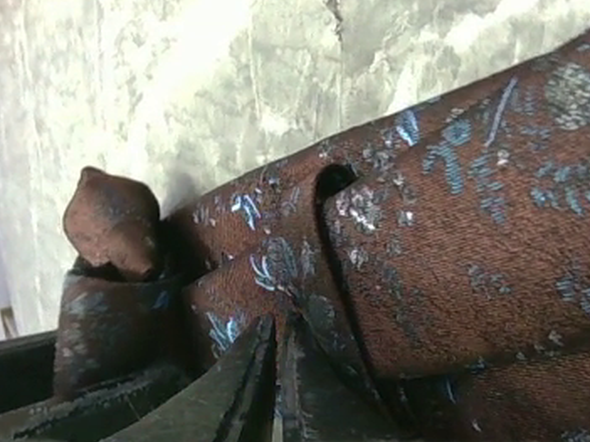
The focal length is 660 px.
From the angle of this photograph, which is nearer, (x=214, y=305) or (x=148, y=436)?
(x=148, y=436)

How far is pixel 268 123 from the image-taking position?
0.152 meters

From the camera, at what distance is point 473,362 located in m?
0.095

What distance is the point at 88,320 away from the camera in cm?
16.9

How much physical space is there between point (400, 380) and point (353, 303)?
0.050 feet

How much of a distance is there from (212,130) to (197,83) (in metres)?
0.014

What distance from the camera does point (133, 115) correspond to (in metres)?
0.225

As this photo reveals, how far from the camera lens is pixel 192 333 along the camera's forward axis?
18.0cm

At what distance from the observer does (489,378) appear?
0.096m

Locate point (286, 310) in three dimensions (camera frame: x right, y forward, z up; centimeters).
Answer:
(-0.2, 14.0, -1.9)

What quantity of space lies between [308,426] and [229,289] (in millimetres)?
77

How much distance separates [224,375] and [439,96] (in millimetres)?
56

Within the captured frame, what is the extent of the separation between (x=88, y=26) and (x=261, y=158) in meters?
0.124

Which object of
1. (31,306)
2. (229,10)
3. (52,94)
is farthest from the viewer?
(31,306)

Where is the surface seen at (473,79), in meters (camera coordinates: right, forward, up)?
(0.027, 0.099, 0.021)

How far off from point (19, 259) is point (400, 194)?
0.467m

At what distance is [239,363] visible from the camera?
11.5 centimetres

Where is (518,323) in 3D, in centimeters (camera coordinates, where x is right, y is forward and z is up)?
(3.0, 8.6, -1.4)

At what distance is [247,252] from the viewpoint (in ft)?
0.496

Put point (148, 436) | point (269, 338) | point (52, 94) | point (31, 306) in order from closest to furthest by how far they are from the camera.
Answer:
point (148, 436) < point (269, 338) < point (52, 94) < point (31, 306)

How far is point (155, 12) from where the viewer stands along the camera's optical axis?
0.192 metres

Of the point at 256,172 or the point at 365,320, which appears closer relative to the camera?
the point at 365,320

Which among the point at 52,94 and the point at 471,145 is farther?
the point at 52,94
